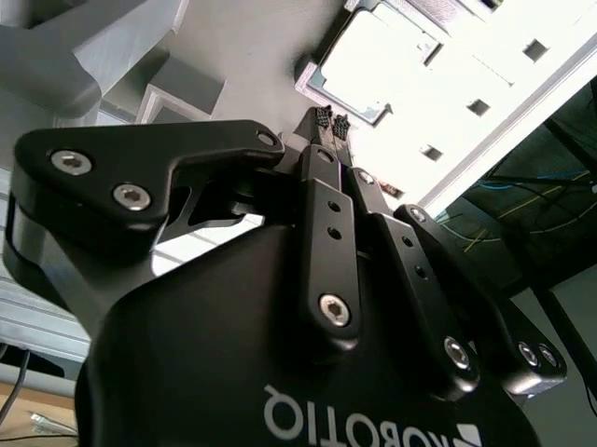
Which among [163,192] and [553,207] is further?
[553,207]

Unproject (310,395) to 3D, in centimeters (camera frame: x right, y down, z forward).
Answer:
(0.2, 3.0, 6.4)

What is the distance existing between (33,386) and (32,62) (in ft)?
3.47

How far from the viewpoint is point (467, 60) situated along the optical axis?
21.0 centimetres

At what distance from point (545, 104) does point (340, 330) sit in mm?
233

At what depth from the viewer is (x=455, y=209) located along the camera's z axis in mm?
1280

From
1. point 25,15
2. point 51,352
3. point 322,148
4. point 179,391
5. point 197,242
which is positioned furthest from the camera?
point 51,352

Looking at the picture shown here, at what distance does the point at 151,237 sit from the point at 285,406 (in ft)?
0.14

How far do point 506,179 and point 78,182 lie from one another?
3.919 ft

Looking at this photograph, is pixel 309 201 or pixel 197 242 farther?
pixel 197 242

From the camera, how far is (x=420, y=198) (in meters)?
0.28

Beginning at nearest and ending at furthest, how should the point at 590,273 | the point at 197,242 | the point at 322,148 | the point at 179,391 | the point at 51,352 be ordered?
the point at 179,391 < the point at 322,148 < the point at 197,242 < the point at 51,352 < the point at 590,273

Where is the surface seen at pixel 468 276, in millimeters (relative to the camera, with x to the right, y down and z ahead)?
(50, 16, 107)

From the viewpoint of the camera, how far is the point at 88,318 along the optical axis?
70mm

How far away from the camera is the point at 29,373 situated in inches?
34.51

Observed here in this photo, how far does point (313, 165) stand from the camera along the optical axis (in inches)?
4.73

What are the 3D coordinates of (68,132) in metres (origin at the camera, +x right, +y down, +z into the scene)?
(-0.049, -0.019, 0.078)

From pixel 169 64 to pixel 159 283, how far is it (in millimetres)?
172

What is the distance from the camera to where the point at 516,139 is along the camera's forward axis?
0.793 ft

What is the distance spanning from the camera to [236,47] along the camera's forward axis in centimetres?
20.5

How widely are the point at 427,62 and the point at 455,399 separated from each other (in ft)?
0.58

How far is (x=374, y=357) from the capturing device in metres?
0.08

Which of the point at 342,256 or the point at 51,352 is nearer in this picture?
the point at 342,256
